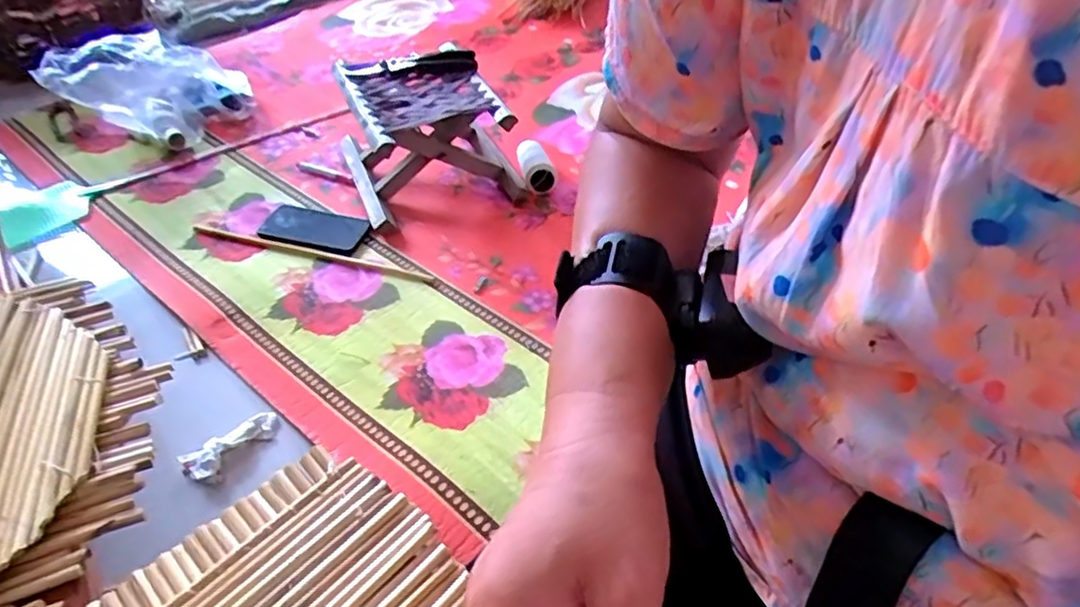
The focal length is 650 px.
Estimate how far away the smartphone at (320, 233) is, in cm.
100.7
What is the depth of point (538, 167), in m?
1.074
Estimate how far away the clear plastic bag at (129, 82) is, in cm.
113.7
